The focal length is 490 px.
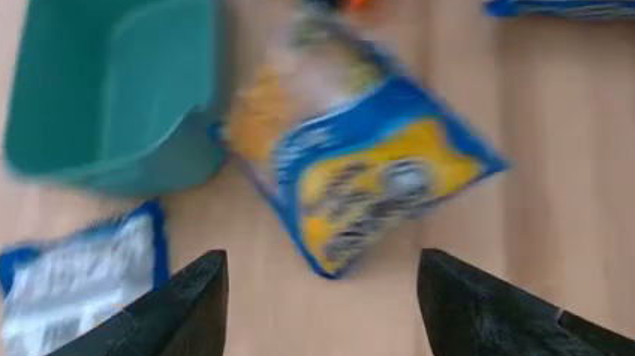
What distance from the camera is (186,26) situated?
40.6 centimetres

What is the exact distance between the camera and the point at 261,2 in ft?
1.280

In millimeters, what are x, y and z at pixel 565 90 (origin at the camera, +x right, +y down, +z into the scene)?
(142, -50, 290)

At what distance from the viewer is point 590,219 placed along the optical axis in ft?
0.858

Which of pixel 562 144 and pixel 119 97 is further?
pixel 119 97

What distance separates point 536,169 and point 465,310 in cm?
21.7

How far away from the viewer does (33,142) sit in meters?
0.331

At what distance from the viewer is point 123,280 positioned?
30.2cm

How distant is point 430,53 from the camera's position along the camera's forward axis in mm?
326

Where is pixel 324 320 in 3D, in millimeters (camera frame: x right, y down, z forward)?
(4, 84, 284)

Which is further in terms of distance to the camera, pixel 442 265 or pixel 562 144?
pixel 562 144

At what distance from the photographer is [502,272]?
264 millimetres

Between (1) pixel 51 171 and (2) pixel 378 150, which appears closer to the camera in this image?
(2) pixel 378 150

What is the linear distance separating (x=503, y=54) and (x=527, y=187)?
88 mm

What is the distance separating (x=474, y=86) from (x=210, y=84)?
0.540 ft

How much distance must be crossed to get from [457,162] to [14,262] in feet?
1.074

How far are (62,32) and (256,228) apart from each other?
0.761 ft

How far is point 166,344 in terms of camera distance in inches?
2.51

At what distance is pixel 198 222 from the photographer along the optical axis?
336 millimetres

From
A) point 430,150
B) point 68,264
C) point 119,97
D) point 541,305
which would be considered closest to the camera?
point 541,305

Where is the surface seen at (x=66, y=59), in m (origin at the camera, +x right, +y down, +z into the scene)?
(-0.202, -0.096, 0.379)

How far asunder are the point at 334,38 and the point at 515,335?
18.4 centimetres

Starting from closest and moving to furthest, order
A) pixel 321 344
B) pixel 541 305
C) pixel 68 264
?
pixel 541 305, pixel 321 344, pixel 68 264
